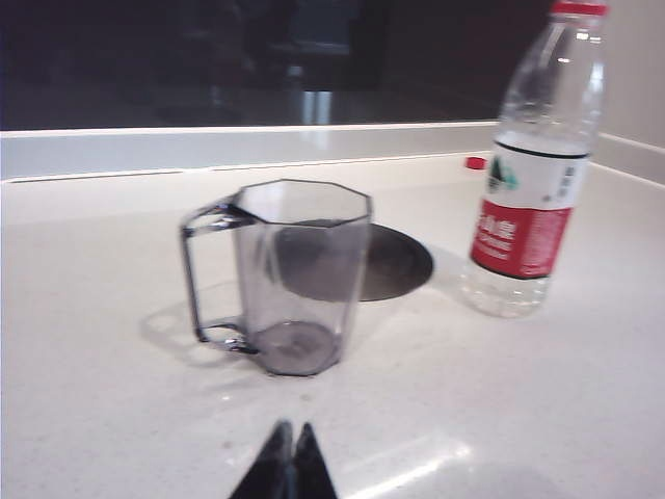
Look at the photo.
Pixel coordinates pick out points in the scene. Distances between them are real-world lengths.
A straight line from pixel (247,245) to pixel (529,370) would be 7.9 in long.
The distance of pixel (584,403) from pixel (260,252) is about 8.4 in.
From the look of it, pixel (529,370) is 12.2 in from the camera.
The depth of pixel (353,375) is 11.5 in.
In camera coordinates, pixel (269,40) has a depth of 25.6 in.
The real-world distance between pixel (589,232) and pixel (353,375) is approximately 15.5 in.
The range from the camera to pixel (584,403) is 11.3 in.
